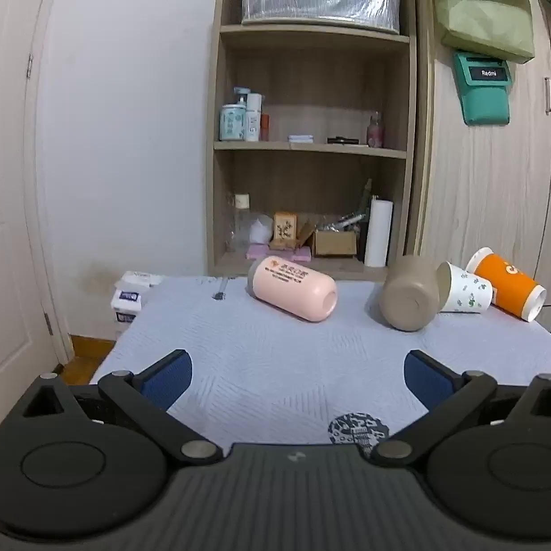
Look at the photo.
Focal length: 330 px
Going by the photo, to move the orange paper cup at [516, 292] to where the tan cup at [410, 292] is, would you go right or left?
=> left
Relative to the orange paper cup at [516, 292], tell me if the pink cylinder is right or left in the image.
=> left
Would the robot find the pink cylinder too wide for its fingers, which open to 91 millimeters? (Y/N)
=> N
